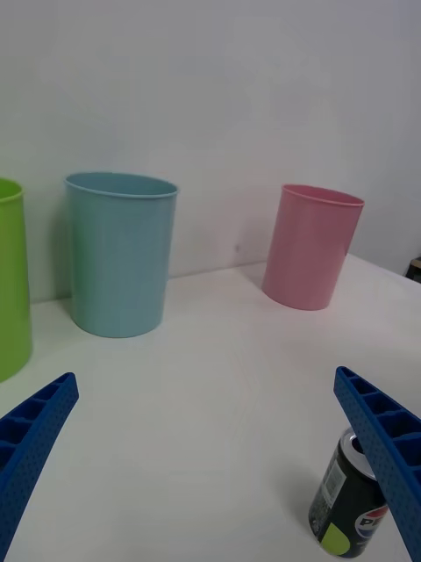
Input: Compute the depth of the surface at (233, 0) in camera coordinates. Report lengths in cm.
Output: Estimated at 58.2 cm.
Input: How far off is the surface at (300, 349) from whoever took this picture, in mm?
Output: That's 576 mm.
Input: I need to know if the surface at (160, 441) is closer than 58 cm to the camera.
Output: yes
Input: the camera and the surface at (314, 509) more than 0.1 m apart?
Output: yes
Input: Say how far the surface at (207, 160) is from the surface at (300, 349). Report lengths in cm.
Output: They're about 40.2 cm apart.
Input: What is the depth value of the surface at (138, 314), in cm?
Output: The surface at (138, 314) sits about 53.0 cm away.
